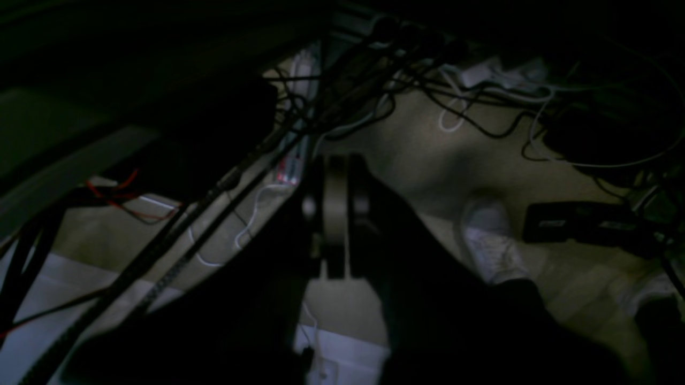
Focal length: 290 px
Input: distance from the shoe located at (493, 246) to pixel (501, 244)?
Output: 21 millimeters.
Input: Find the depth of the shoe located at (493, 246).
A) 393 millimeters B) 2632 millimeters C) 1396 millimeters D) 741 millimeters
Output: D
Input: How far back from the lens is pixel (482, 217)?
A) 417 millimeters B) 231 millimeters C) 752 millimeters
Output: C
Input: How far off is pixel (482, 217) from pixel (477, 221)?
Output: 15 millimeters.
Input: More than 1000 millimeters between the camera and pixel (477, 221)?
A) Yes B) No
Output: B
